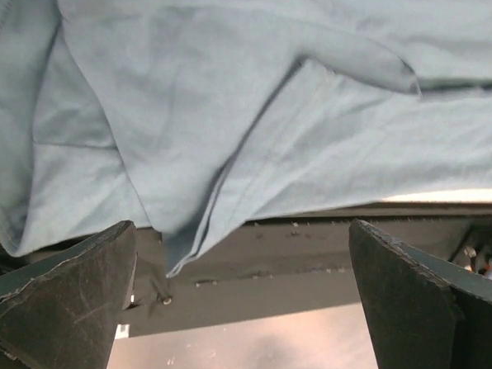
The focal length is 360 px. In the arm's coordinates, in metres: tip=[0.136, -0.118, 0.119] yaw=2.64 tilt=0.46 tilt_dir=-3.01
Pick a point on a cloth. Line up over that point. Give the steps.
Cloth: at (224, 106)
Going straight down, the gripper lands at: (183, 126)
Offset right in the image: about 0.028 m
Offset up in the image: about 0.010 m
Image right, in the arm's axes = (cos(yaw), sin(yaw)) = (cos(2.64), sin(2.64)) = (-0.877, 0.481)
Image up, in the arm's axes = (-sin(yaw), cos(yaw)) = (-0.481, -0.877)
Move = offset right * image right + offset up * image up = 0.028 * (-0.877, 0.481) + 0.010 * (-0.481, -0.877) = (-0.029, 0.005) m
Goal = tip + move = (0.136, -0.118) + (-0.029, 0.005) = (0.107, -0.113) m
Length of the move = sqrt((-0.029)^2 + 0.005^2) = 0.029 m
Lined up before the move (within 0.02 m)? 0.029 >= 0.02, so no
